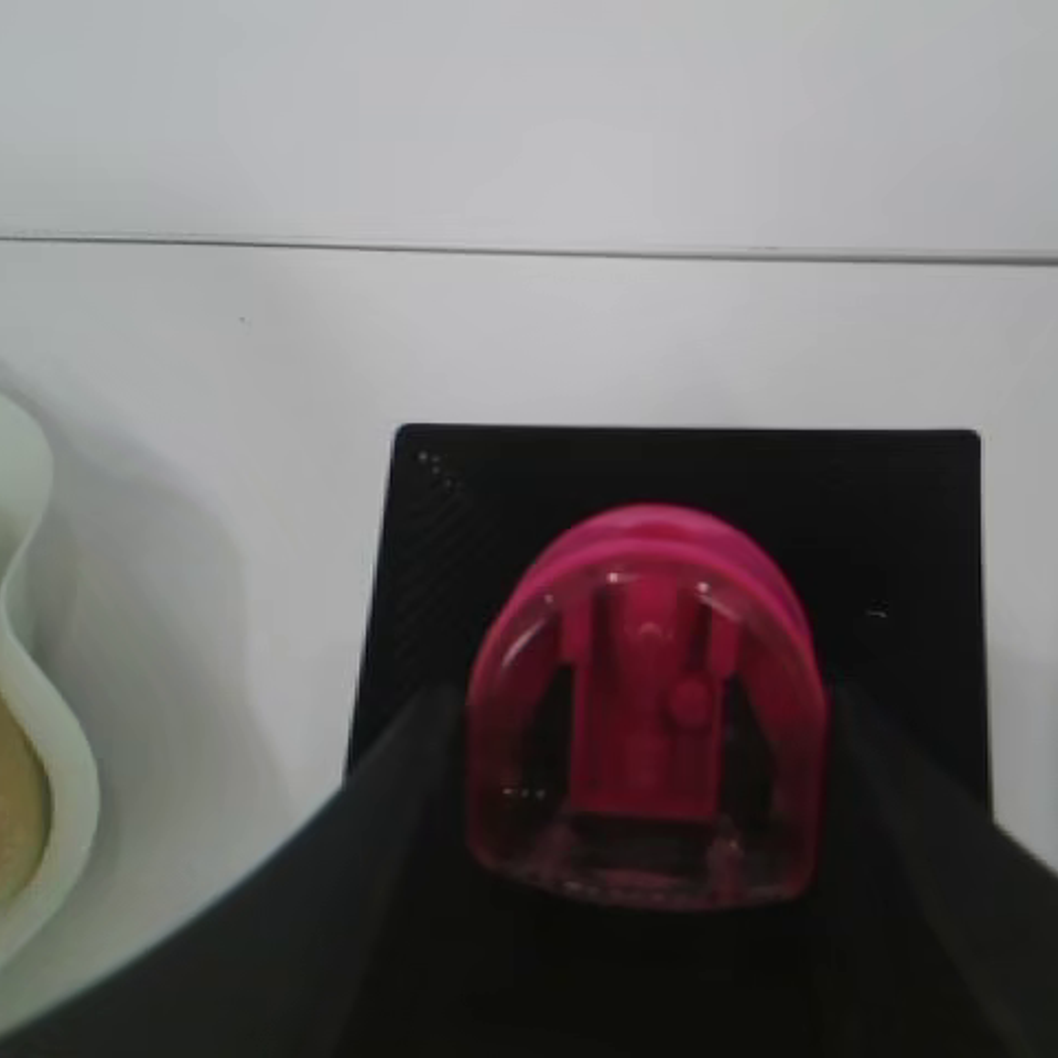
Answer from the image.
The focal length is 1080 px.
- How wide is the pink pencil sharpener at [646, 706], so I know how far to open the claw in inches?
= 1.4
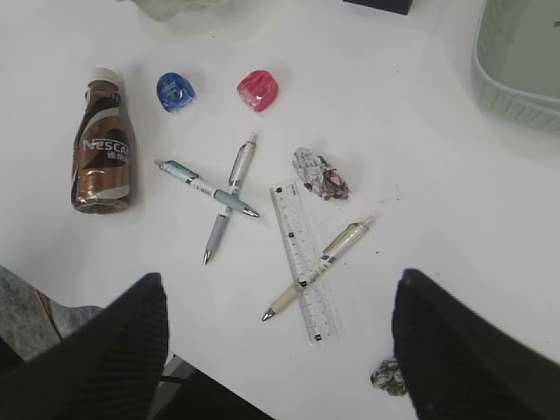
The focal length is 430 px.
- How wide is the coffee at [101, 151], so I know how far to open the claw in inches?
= 2.6
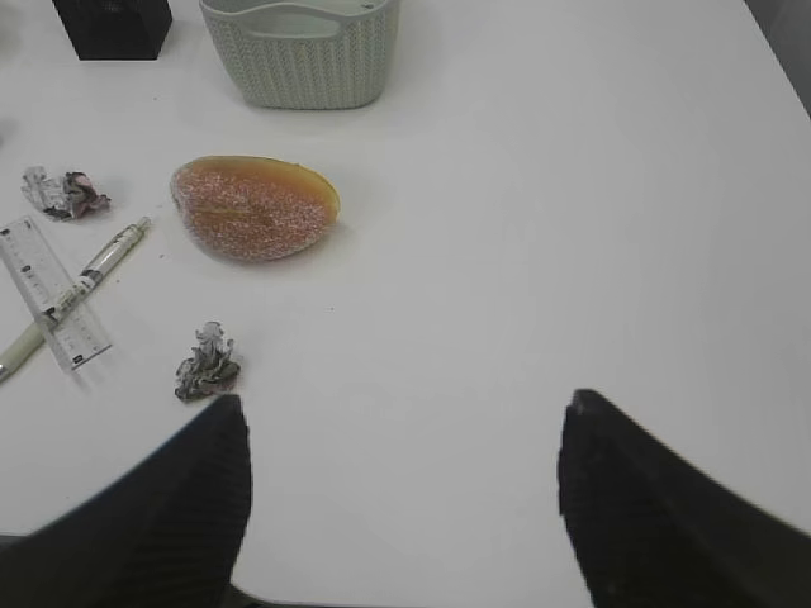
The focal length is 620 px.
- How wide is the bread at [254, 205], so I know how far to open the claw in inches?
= 2.8
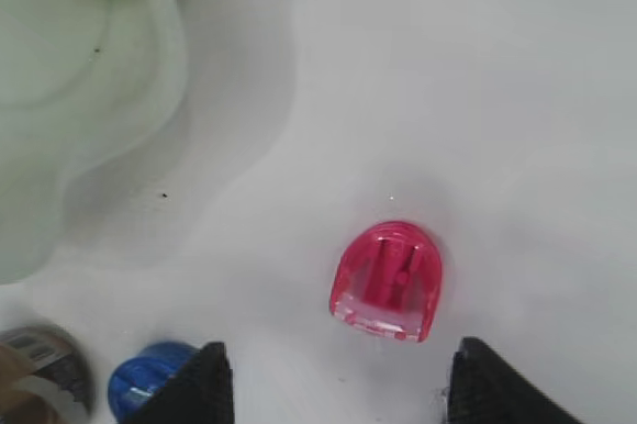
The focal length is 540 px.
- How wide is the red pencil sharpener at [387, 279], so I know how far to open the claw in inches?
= 1.4
